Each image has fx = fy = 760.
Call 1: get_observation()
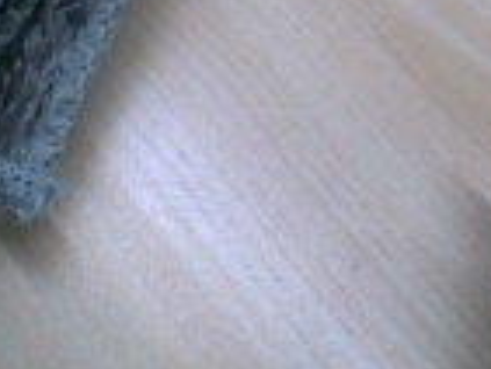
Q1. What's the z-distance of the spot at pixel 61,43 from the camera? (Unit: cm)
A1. Roughly 10.8 cm from the viewpoint.

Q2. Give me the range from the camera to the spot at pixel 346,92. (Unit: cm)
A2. That's 11.9 cm.

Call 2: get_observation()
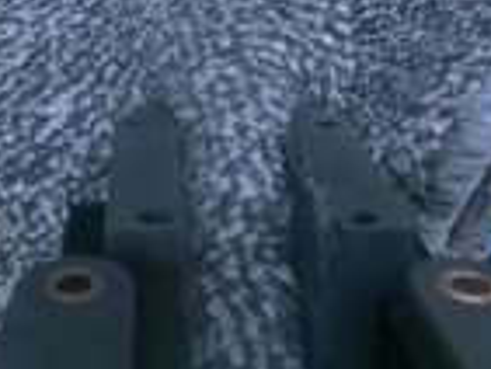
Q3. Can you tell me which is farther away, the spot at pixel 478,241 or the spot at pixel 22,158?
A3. That would be the spot at pixel 478,241.

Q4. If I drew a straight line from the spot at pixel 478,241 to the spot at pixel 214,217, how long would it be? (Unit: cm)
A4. Just about 4.6 cm.

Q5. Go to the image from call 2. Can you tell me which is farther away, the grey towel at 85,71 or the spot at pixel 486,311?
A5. The grey towel at 85,71 is further away.

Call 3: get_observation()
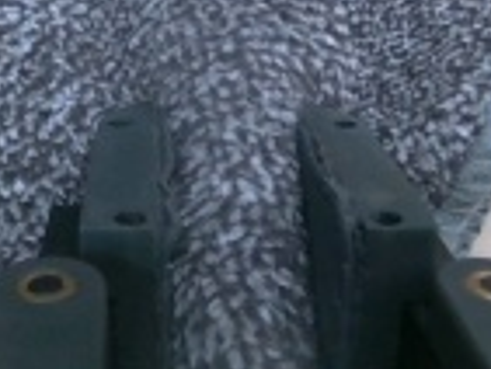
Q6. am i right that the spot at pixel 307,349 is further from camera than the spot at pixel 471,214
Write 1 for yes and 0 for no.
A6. 0

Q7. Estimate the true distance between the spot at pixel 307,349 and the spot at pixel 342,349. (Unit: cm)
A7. The distance is about 0.6 cm.

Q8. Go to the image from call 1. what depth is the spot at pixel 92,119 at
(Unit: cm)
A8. Somewhere near 11.3 cm.

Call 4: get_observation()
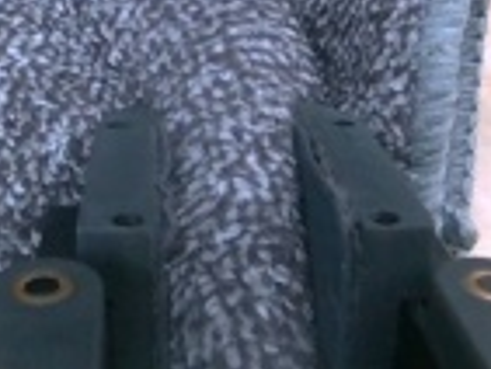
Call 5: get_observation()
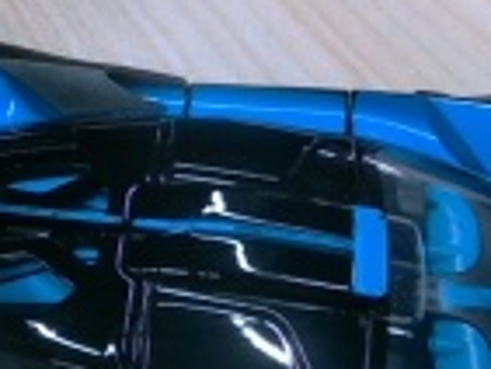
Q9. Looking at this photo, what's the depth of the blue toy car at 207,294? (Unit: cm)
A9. 9.1 cm.

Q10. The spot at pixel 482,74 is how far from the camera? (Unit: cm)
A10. About 15.1 cm.

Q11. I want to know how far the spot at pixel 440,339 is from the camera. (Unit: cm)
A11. Estimated at 9.5 cm.

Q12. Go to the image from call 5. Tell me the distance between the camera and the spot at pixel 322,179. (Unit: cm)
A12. The depth is 10.0 cm.

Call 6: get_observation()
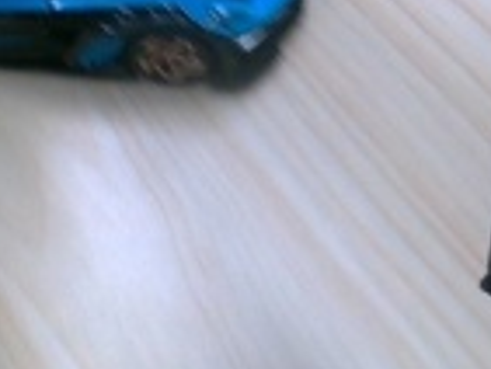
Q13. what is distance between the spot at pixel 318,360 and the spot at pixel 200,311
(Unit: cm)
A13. 2.7 cm or so.

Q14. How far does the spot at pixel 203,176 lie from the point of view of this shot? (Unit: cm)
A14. About 18.4 cm.

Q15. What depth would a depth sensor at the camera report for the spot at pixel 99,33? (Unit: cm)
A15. Approximately 18.3 cm.

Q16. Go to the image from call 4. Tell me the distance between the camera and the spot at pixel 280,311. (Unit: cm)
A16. Looks like 7.4 cm.

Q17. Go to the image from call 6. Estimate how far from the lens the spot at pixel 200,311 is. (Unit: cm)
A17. Looks like 16.7 cm.

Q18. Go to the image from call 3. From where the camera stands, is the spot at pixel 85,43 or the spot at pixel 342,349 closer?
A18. Looks like the spot at pixel 342,349.

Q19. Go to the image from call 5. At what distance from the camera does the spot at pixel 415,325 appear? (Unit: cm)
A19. I'd say 9.4 cm.

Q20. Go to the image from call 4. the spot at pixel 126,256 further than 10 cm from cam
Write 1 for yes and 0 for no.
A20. 0

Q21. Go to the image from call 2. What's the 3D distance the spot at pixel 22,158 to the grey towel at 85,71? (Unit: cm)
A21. Estimated: 1.5 cm.

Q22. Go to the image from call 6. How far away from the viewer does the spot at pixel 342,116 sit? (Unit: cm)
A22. 19.5 cm from the camera.

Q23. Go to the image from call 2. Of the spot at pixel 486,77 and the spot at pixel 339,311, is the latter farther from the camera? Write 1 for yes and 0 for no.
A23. 0

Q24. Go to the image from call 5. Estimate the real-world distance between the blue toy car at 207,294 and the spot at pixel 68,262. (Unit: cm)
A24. Around 1.7 cm, point to point.

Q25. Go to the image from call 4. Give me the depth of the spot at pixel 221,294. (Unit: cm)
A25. Looks like 7.3 cm.

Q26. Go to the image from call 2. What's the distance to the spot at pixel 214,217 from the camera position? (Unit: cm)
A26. The spot at pixel 214,217 sits about 8.6 cm away.

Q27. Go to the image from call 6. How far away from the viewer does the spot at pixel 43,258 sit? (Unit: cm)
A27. 17.1 cm.

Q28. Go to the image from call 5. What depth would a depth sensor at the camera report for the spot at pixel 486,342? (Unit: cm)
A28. That's 9.6 cm.

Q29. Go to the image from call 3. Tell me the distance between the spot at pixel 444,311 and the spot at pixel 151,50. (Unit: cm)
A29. Roughly 5.2 cm.

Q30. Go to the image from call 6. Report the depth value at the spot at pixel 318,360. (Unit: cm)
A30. I'd estimate 16.3 cm.

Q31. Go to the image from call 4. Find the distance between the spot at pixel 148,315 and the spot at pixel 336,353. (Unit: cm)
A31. The distance is about 1.8 cm.

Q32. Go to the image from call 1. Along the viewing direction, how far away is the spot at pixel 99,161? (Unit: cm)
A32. The camera is 11.1 cm from the spot at pixel 99,161.

